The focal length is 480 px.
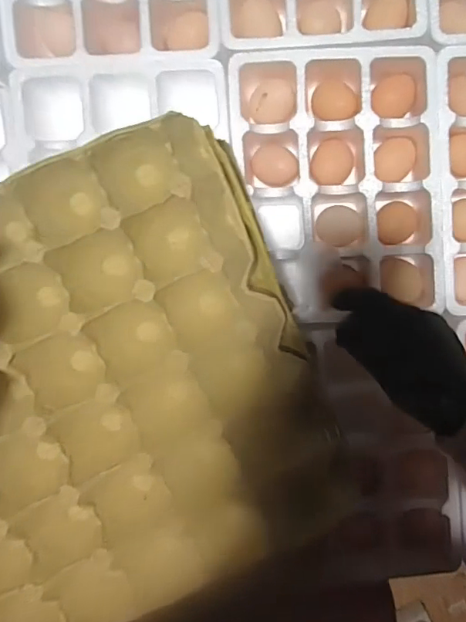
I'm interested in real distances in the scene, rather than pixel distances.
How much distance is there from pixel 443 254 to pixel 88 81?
0.346m

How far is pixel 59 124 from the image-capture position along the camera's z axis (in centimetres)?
44.4

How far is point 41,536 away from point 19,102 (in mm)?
347

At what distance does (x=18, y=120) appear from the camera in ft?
1.474

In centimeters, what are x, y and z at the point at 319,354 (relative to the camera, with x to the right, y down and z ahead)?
(8.3, 3.8, 43.3)

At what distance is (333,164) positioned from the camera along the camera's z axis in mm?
445

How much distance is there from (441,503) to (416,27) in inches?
17.28

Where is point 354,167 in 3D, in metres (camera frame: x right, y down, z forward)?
(0.124, -0.145, 0.456)

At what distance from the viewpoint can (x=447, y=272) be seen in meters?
0.409

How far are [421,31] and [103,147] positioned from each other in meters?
0.294

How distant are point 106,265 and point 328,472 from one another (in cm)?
21.5

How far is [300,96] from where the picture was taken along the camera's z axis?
0.412 m

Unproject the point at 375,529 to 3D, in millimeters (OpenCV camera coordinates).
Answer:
(142, 210, 456)

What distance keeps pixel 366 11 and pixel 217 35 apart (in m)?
0.145

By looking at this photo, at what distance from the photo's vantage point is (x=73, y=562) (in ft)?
1.203

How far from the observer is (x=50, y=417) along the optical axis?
33.8cm

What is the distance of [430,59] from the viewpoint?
392 mm

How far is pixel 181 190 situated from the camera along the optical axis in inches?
11.89
